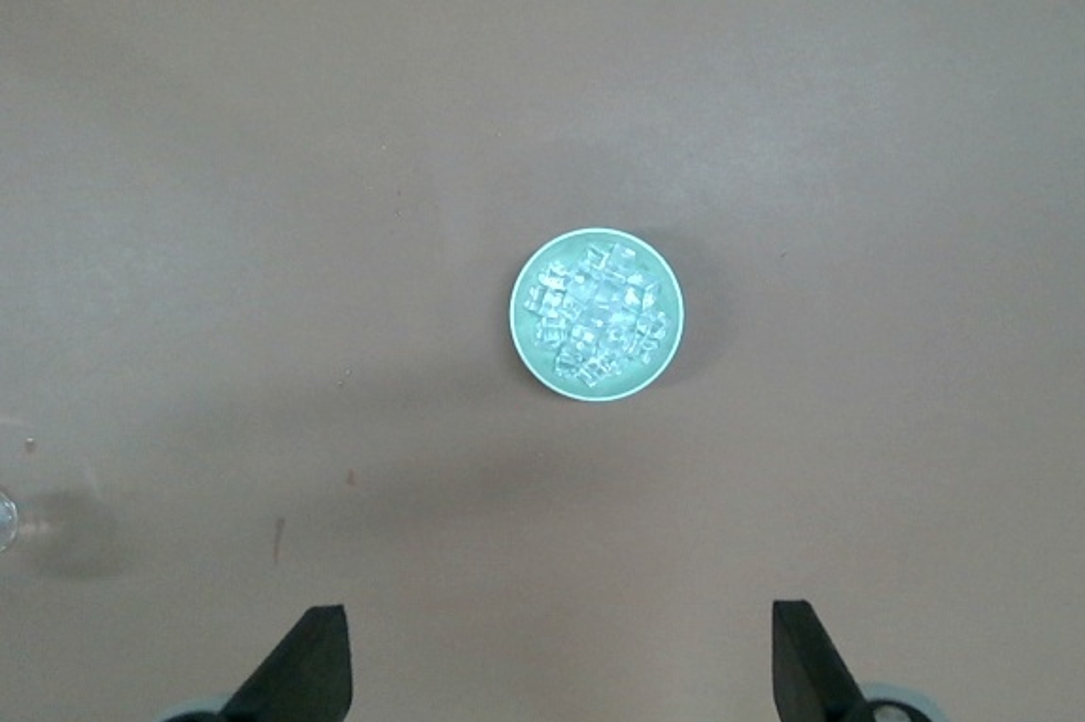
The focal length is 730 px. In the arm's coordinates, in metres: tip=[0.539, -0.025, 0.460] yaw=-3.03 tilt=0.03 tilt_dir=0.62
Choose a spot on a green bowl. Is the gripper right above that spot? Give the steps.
Green bowl: pixel (632, 367)
Going straight down, the gripper lands at: (602, 355)
Offset right in the image ≈ 0.024 m
Offset up in the image ≈ -0.010 m
Image right, in the arm's axes = (cos(yaw), sin(yaw)) = (cos(-3.03), sin(-3.03)) = (-0.994, -0.111)
Image up, in the arm's axes = (-sin(yaw), cos(yaw)) = (0.111, -0.994)
Move = offset right × image right + offset up × image up = 0.024 × (-0.994, -0.111) + (-0.010) × (0.111, -0.994) = (-0.025, 0.007) m
Goal = tip + move = (0.539, -0.025) + (-0.025, 0.007) = (0.514, -0.018) m
Distance to move = √((-0.025)² + 0.007²) = 0.026 m
Lined up (within 0.02 m)? 0.026 ≥ 0.02, so no
